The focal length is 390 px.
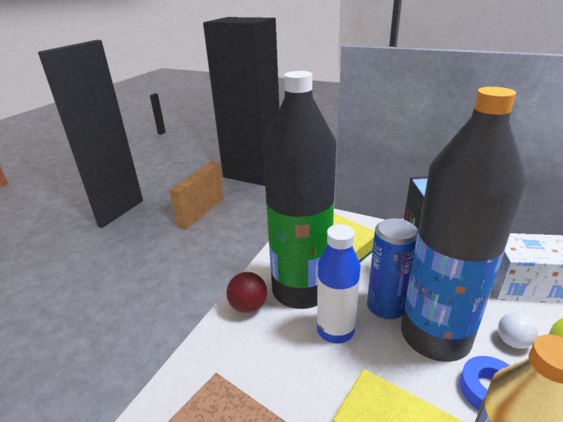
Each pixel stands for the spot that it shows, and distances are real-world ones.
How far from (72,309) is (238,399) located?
5.449 feet

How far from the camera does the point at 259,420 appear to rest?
39.4cm

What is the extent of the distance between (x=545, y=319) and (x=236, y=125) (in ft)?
7.391

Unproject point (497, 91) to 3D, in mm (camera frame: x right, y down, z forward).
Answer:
(189, -104, 344)

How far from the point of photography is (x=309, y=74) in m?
0.425

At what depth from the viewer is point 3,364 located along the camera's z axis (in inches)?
60.72

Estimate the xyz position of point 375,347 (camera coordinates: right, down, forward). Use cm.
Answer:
(11.8, 17.1, 49.5)

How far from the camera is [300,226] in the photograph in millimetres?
480

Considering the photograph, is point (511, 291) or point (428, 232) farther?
point (511, 291)

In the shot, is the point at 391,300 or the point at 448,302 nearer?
the point at 448,302

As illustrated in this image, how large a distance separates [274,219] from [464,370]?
0.277 meters

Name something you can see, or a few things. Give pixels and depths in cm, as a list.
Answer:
- ball (517, 330): 46.5 cm
- bottle (464, 230): 37.6 cm
- can (390, 267): 48.1 cm

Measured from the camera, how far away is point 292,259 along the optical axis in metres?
0.508

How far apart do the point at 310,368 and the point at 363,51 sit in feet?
2.161

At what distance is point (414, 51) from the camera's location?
31.28 inches

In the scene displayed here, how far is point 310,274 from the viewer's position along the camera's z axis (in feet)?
1.713

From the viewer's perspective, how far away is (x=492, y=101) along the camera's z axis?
0.338 m

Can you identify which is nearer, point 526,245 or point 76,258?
point 526,245
